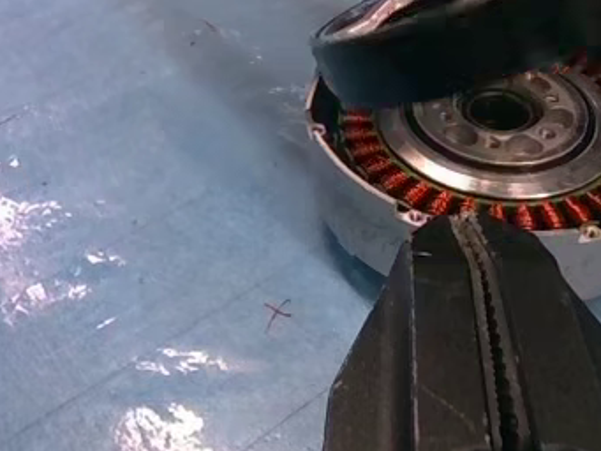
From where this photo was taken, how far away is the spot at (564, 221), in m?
About 0.142 m
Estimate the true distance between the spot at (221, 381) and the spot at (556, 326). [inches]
About 3.9 in
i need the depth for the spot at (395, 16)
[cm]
About 11.8 cm
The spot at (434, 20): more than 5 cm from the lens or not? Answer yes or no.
Yes
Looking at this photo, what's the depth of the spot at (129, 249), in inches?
About 7.2 in
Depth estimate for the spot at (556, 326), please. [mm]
About 70 mm
